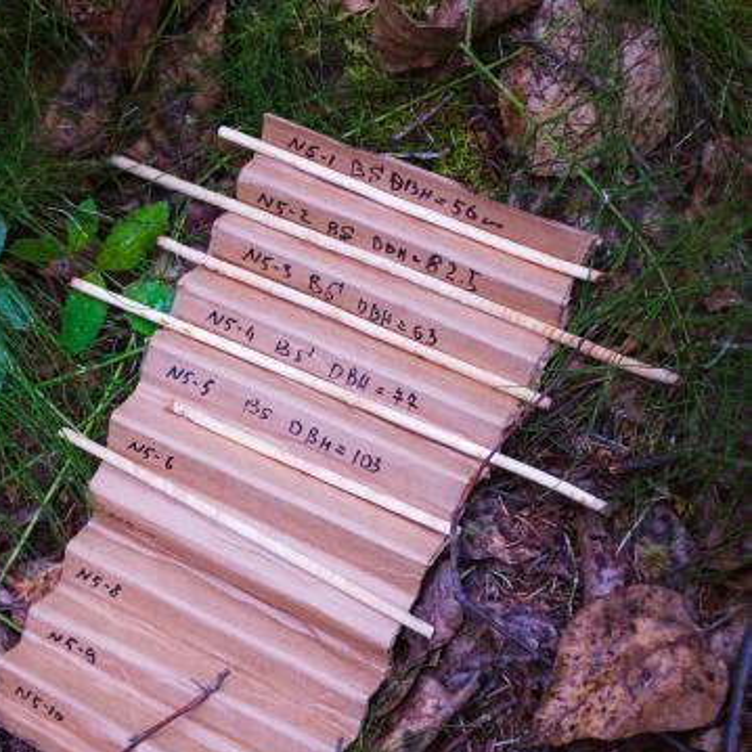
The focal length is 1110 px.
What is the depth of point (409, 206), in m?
0.462
